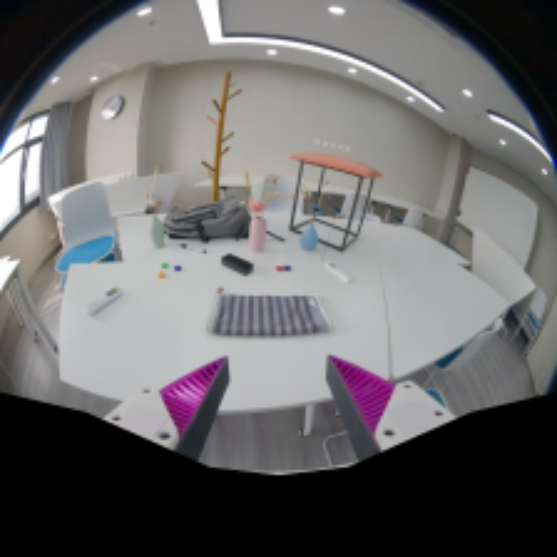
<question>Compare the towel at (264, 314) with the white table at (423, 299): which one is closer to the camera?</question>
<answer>the towel</answer>
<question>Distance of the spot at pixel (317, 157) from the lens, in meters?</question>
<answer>0.930 metres</answer>
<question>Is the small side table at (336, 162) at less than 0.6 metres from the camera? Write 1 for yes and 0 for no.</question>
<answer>0</answer>
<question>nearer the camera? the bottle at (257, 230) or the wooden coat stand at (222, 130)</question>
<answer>the bottle</answer>
